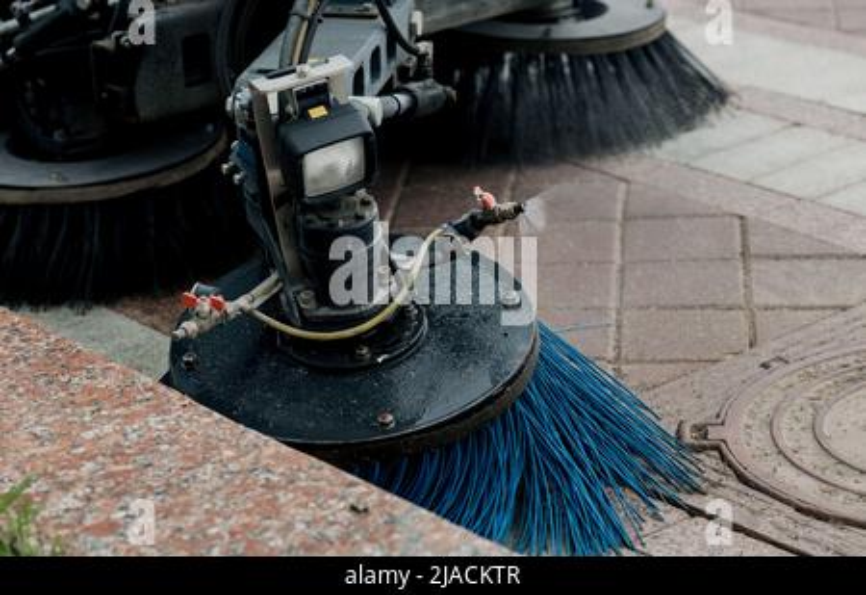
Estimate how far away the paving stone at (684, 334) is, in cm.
295.9
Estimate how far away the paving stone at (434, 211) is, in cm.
364.6
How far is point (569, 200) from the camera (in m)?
3.600
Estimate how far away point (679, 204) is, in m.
3.553
